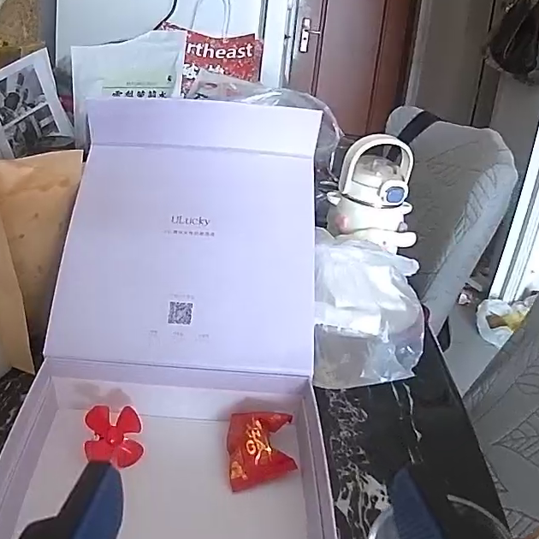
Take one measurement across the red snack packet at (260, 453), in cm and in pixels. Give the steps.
Physical span ≈ 5.7 cm
Edges: (257, 411), (263, 484)
Span in pixels = √((263 - 257)² + (484 - 411)²) = 73 px
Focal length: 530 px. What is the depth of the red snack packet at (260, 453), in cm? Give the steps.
Distance from the camera = focal length × physical span / span in pixels = 530 × 5.7 / 73 = 41.4 cm
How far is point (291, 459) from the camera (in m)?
0.401
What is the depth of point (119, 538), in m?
0.341
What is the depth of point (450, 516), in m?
0.093
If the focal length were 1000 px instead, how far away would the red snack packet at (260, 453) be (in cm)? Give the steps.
Distance from the camera = focal length × physical span / span in pixels = 1000 × 5.7 / 73 = 78.1 cm
